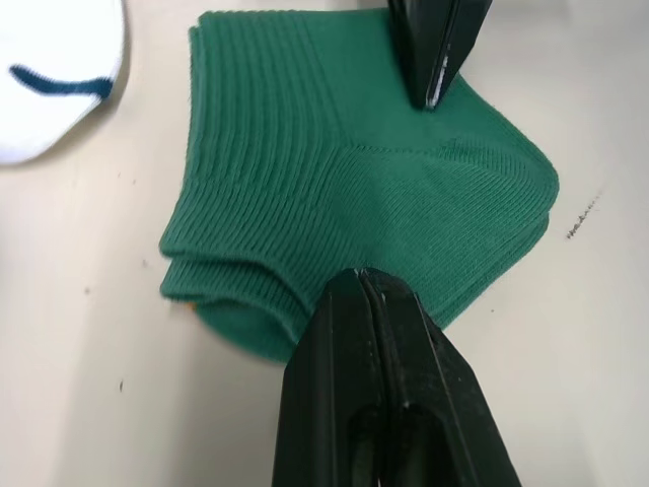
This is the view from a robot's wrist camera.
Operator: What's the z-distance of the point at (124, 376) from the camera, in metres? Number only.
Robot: 0.108
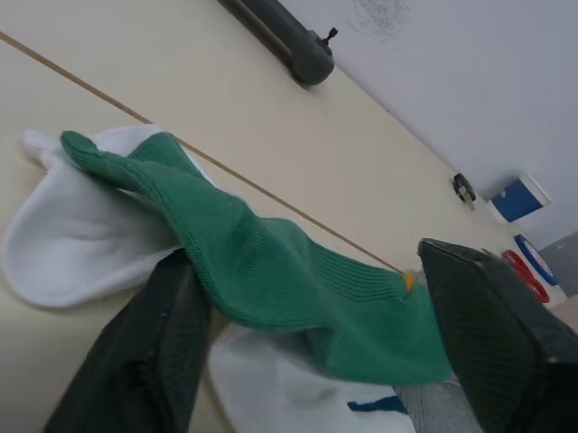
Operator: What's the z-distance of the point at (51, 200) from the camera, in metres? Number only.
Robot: 0.105
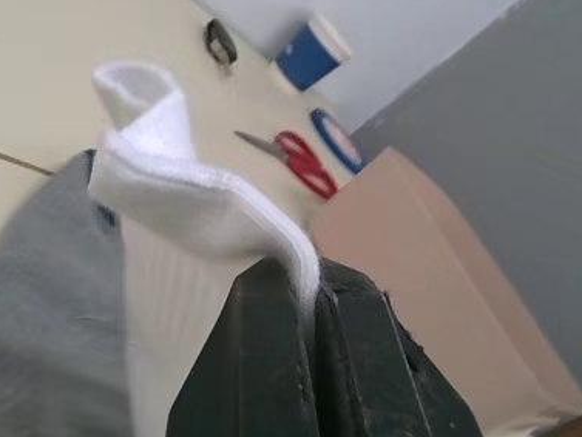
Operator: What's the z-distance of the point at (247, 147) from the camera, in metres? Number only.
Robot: 0.564
